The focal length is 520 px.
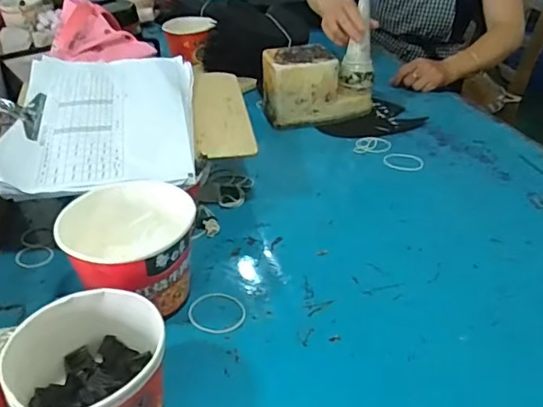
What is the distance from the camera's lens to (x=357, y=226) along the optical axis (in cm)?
67.7

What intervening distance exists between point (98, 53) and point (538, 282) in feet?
2.56

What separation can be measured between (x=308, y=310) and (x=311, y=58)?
511mm

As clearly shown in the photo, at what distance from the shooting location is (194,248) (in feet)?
2.09

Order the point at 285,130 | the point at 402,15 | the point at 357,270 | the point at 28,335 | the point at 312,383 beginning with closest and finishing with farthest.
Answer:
the point at 28,335
the point at 312,383
the point at 357,270
the point at 285,130
the point at 402,15

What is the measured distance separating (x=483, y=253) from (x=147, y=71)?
21.74 inches

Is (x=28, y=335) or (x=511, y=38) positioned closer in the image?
(x=28, y=335)

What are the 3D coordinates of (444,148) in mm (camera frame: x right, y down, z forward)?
(289, -93, 864)

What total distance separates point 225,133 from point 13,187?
0.877 ft

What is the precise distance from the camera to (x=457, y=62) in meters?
1.12

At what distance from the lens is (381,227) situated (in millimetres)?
670

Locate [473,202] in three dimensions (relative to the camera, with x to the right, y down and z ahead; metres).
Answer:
(0.282, -0.002, 0.719)

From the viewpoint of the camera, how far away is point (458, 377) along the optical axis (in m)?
0.47

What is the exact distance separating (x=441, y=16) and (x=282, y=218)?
93.7cm

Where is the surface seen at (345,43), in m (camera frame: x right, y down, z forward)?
(0.135, -0.294, 0.948)

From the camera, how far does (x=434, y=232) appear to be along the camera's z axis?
2.166ft

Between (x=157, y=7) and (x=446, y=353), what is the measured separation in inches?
59.93

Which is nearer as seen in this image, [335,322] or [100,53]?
[335,322]

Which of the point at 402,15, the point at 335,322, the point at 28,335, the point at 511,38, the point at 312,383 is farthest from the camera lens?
the point at 402,15

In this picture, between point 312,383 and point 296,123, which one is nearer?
point 312,383

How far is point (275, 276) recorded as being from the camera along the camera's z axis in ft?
1.96

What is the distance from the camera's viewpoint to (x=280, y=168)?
2.652 ft

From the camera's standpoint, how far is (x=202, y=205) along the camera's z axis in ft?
2.31
